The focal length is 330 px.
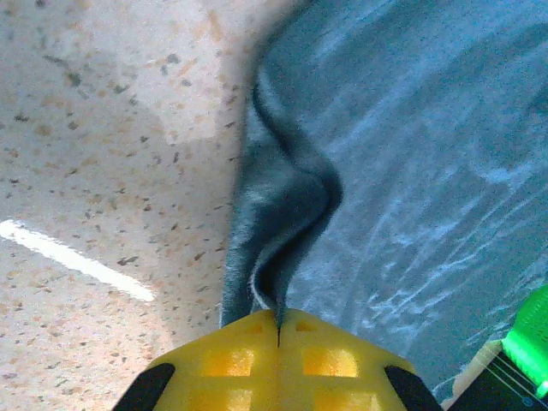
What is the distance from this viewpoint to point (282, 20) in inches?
3.94

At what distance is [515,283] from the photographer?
0.464 metres

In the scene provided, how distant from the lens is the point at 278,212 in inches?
5.37

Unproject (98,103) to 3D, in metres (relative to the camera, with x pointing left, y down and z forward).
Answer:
(0.045, -0.026, 0.084)

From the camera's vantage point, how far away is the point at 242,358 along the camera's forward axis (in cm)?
7.1

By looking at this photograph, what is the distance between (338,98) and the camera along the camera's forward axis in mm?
126

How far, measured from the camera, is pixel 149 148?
3.81 inches

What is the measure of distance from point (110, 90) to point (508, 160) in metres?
0.262

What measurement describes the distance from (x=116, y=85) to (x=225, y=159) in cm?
4.0

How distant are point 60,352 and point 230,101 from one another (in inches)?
4.05

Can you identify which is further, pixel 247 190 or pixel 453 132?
pixel 453 132

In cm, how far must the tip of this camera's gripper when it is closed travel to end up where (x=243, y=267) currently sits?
5.0

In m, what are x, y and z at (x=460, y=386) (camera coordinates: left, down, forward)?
(-0.392, 0.382, 0.694)

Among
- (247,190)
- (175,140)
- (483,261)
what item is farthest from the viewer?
(483,261)

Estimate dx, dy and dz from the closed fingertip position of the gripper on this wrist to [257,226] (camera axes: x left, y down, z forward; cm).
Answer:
(0.8, -2.6, 4.1)

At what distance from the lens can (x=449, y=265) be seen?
0.278 meters

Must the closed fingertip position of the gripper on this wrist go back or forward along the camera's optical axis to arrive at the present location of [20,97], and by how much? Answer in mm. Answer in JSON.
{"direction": "back", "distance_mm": 18}

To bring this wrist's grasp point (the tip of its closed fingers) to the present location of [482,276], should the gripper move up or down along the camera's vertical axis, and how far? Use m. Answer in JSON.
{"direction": "down", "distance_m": 0.042}

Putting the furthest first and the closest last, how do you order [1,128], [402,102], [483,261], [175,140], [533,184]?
[483,261]
[533,184]
[402,102]
[175,140]
[1,128]

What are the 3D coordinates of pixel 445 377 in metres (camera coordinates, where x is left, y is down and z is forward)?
(-0.251, 0.251, 0.481)

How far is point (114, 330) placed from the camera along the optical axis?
0.122 meters

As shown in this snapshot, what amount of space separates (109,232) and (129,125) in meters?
0.034

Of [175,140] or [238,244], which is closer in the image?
[175,140]

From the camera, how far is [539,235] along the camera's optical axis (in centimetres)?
40.4

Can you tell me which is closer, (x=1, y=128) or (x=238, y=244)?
(x=1, y=128)

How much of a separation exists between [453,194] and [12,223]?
0.229 meters

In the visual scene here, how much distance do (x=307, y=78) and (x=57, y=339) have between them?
0.122 m
